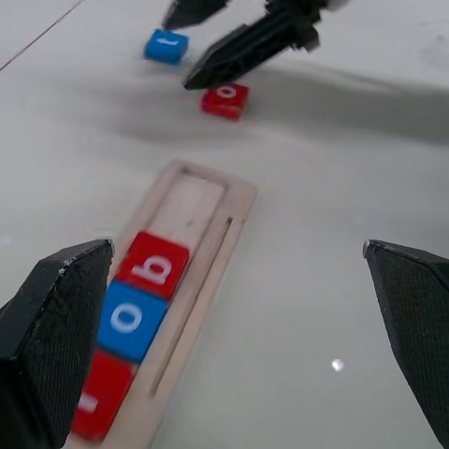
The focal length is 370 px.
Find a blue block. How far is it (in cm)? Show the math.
Pixel: (166, 46)
Endpoints: (147, 42), (186, 51)
Size in the image = √((186 − 147)² + (51 − 42)²) = 40 px
True size ≈ 3.1 cm
Distance from the camera = focal length × true size / size in the image = 370 × 3.1 / 40 = 28.7 cm
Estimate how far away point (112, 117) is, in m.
0.253
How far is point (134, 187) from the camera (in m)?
0.219
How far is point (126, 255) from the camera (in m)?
0.194
